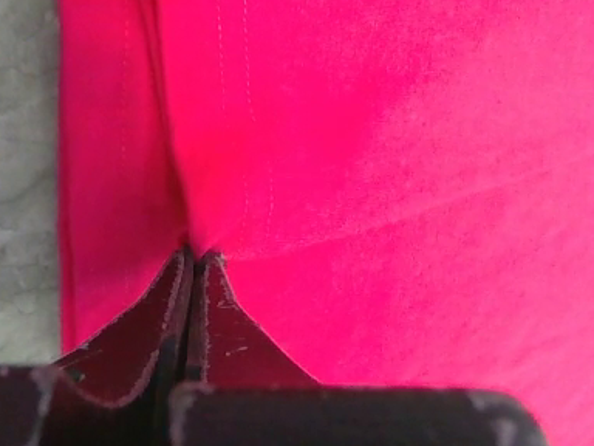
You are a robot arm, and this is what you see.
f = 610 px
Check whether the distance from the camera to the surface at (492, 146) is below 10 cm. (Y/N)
N
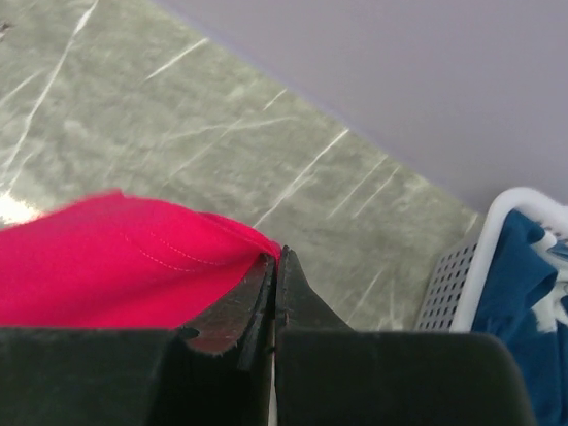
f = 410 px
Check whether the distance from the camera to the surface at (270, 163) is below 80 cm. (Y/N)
Y
